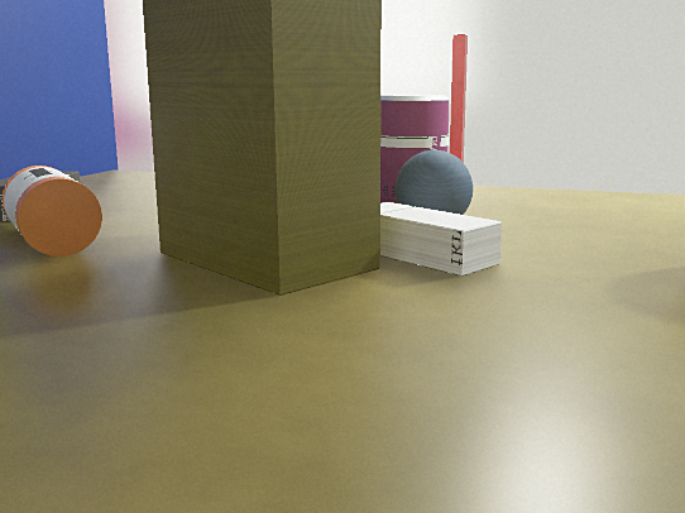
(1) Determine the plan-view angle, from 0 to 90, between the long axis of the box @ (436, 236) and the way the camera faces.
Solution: 42 deg
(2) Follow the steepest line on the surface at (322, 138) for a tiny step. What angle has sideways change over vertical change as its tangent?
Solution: 0 deg
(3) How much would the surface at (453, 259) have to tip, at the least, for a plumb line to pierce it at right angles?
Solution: 90 deg
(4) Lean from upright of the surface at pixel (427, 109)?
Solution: 0 deg
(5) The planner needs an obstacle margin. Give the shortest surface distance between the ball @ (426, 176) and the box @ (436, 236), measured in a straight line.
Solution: 29 millimeters
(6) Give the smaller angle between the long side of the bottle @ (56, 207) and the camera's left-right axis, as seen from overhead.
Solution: 59 deg
